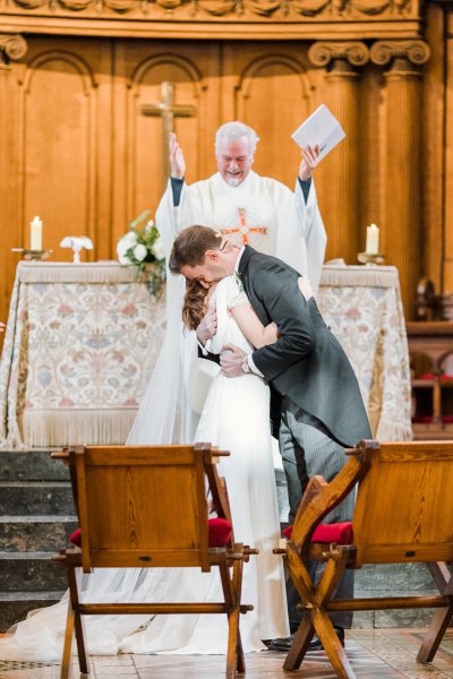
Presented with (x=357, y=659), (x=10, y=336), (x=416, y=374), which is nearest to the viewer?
(x=357, y=659)

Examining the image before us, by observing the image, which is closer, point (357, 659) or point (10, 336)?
point (357, 659)

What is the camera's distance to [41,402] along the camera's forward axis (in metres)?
10.3

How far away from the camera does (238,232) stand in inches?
397

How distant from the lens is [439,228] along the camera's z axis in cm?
1381

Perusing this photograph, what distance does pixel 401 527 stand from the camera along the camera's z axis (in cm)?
636

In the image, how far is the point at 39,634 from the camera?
7.45 metres

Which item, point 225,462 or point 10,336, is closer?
point 225,462

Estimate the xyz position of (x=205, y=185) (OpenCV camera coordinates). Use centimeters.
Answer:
(-12, -88, 1008)

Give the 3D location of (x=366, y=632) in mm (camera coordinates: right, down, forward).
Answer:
(643, 1347, 8182)

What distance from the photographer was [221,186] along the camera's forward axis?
32.9ft

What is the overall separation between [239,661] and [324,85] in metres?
7.63

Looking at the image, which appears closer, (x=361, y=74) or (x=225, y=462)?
(x=225, y=462)

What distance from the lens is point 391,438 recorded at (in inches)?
408

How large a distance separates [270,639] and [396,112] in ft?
22.8

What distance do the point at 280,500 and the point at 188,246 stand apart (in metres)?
2.51

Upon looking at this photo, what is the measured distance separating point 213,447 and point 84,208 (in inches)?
302

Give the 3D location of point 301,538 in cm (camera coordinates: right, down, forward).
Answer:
(28, 74, 664)

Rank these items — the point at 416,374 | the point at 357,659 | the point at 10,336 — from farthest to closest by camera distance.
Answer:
1. the point at 416,374
2. the point at 10,336
3. the point at 357,659

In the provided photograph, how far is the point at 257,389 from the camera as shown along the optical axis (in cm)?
742

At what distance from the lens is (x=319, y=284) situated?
10.7 metres

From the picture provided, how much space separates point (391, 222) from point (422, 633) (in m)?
5.93

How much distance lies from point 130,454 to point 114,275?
4493 mm
